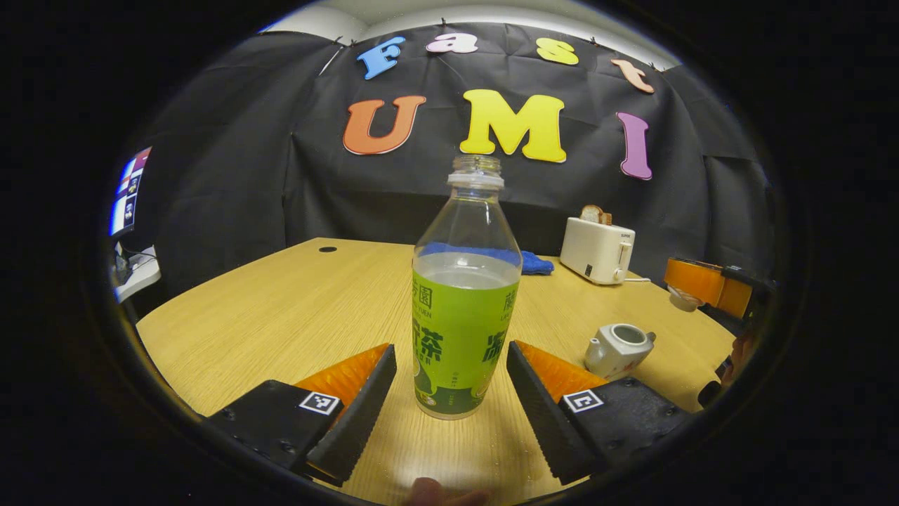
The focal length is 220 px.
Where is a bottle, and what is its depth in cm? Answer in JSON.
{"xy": [466, 257], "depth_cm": 10.3}
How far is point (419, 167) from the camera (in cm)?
60.2
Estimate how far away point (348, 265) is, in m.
0.443
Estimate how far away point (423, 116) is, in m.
0.567
